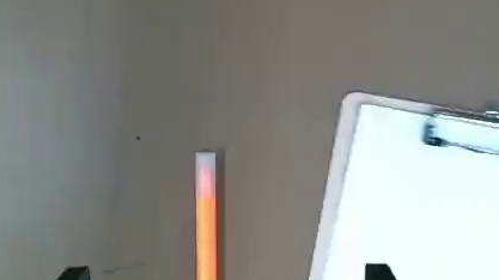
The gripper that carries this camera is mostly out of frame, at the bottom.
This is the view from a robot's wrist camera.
Q: Which way is the pencil located at (205, 231) from the gripper, left or right?
A: Left
Q: Would the gripper still be short of the pencil located at (205, 231) after advancing 5 inches in the direction it points? Answer yes or no.
A: Yes
